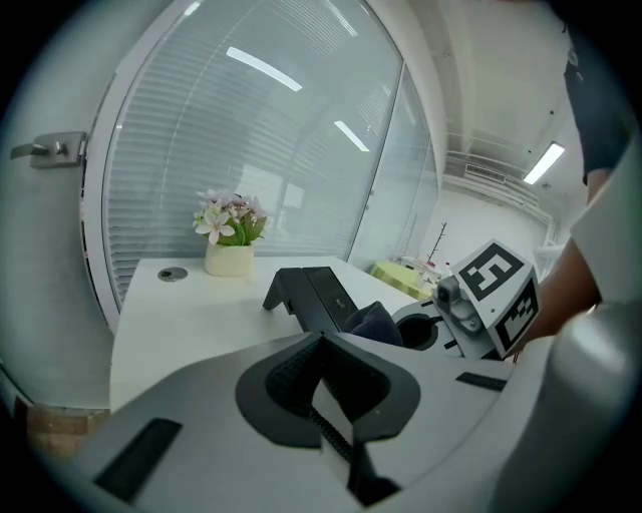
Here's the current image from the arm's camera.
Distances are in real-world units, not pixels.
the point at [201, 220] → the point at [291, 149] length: 0.390 m
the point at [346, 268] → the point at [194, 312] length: 0.593 m
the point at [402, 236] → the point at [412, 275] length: 0.635 m
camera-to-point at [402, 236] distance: 1.652 m
